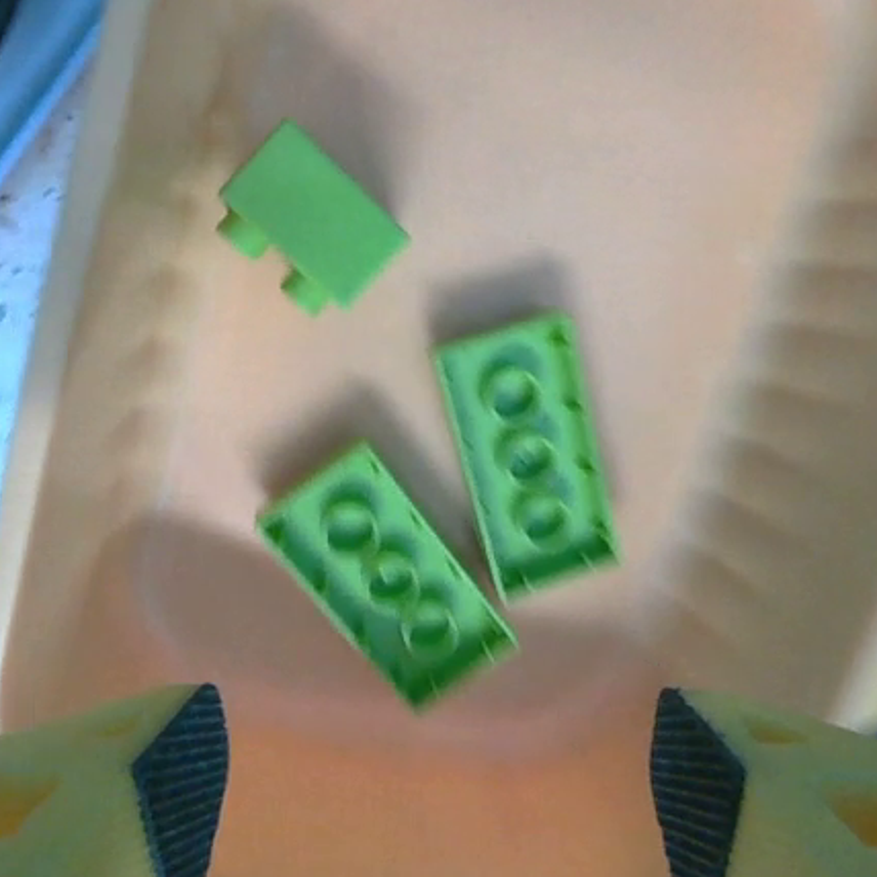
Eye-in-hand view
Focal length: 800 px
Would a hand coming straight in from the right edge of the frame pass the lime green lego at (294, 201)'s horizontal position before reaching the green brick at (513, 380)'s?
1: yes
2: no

2: no

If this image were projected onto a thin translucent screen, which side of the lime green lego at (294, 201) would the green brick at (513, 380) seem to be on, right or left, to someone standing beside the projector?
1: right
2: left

1: right

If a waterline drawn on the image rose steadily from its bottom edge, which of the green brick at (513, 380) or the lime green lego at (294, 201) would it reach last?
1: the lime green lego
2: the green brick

1: the lime green lego

